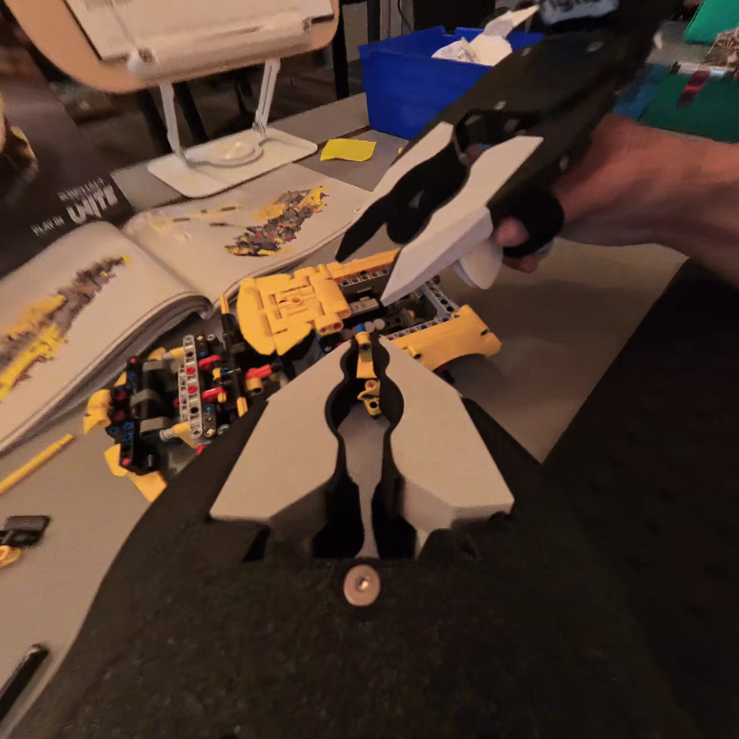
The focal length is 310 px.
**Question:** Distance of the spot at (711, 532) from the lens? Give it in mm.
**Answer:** Close to 148 mm.

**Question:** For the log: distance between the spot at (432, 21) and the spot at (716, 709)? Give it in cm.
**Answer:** The distance is about 154.5 cm.

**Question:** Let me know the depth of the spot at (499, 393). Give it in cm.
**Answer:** That's 22.1 cm.

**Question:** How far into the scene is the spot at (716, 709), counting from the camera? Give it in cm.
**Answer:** Depth: 11.5 cm.

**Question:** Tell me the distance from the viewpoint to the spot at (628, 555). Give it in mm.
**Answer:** It's 144 mm away.

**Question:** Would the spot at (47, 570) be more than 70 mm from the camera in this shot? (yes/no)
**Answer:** Yes

